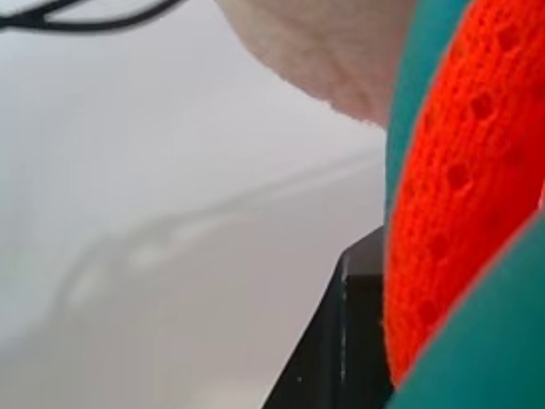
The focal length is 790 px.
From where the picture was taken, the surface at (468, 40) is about 6 cm away.
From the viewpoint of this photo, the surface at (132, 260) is 36 cm away.
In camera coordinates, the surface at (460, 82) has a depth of 6 cm.
